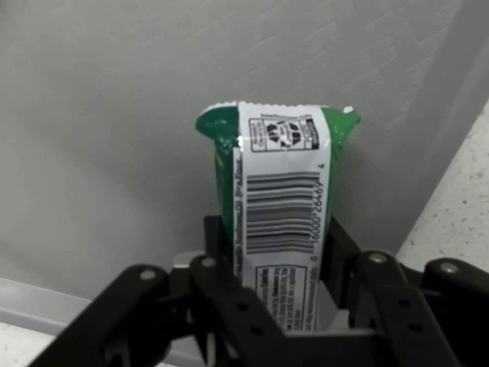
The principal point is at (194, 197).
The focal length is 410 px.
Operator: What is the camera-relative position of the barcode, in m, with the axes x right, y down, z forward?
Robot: [0.030, -0.001, 0.137]
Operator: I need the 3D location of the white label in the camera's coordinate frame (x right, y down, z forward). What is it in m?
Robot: [0.028, -0.014, 0.131]
